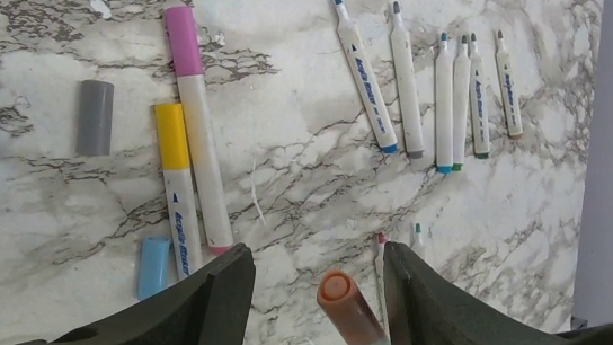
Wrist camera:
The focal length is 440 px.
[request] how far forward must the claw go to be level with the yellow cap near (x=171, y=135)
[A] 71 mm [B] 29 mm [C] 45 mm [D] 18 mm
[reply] A
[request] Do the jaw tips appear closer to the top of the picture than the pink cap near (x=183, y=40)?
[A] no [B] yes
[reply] A
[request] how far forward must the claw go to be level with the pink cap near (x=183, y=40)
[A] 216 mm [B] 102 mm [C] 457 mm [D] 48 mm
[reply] B
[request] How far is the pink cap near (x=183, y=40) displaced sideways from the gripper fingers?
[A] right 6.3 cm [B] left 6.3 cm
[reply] B
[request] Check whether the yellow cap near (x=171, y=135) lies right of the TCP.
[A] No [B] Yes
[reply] A
